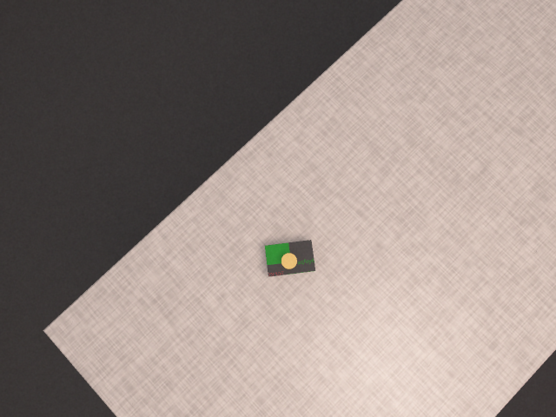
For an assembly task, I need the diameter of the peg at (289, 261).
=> around 21 millimeters
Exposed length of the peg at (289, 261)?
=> around 9 millimeters
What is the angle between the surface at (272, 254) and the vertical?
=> around 90 deg
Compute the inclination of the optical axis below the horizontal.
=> around 80 deg
